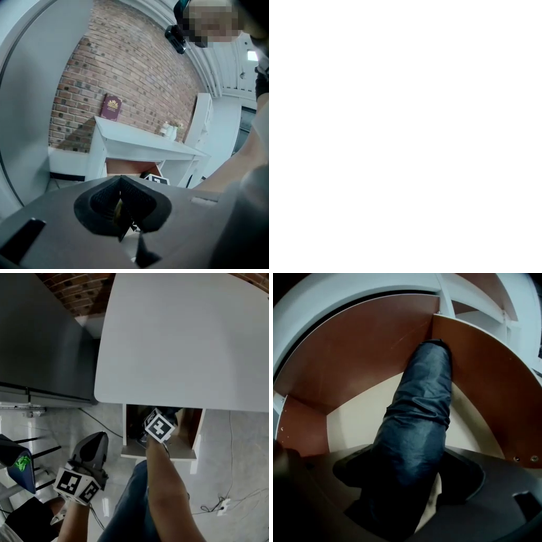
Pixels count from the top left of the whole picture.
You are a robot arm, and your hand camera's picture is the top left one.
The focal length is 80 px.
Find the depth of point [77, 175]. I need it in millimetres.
644mm
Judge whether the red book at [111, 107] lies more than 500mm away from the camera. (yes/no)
yes
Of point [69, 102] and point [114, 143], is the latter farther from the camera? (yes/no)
no
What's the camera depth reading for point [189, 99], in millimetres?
1402mm
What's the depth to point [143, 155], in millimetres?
302mm
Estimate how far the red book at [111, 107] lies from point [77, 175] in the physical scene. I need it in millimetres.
786mm
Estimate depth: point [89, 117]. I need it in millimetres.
623mm
